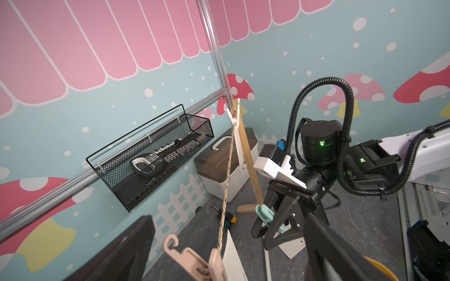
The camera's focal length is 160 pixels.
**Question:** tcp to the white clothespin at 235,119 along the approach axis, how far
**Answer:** Approx. 12.4 inches.

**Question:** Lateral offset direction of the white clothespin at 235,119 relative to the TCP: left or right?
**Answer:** Right.

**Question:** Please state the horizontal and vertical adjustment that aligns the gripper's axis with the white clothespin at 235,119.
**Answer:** Right 0.8 inches; down 2.3 inches.

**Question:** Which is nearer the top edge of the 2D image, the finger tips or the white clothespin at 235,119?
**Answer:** The white clothespin at 235,119.

